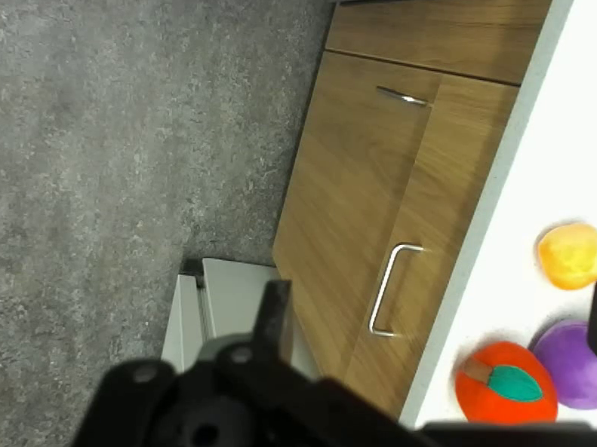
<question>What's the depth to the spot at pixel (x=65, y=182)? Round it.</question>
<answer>122 centimetres</answer>
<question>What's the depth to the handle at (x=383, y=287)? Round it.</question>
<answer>57 centimetres</answer>
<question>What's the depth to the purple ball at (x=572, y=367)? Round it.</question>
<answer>45 centimetres</answer>
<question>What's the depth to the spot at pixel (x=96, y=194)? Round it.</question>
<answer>123 centimetres</answer>
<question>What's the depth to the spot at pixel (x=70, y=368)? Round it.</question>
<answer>138 centimetres</answer>
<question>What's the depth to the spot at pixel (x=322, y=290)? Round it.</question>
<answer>84 centimetres</answer>
